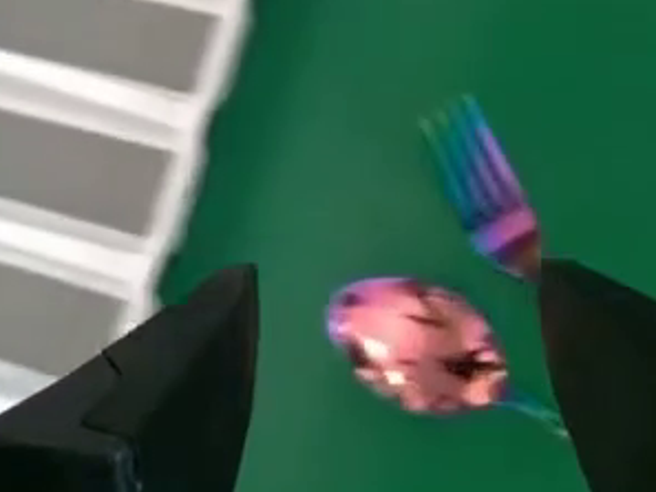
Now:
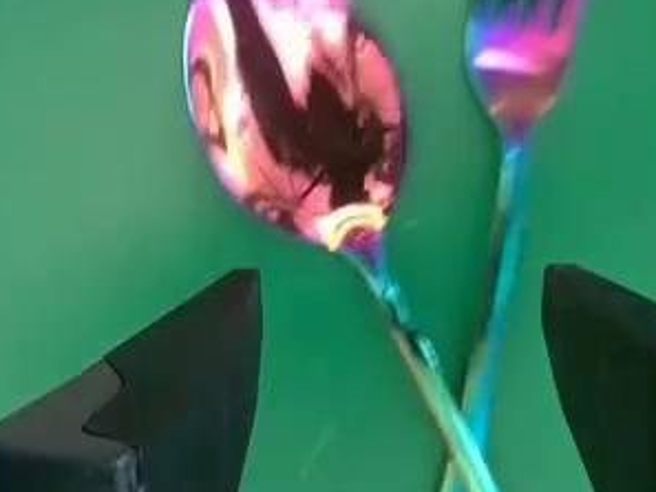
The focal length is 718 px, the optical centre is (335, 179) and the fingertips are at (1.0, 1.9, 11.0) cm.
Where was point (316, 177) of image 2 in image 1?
[458, 372]
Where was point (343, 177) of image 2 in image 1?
[469, 364]
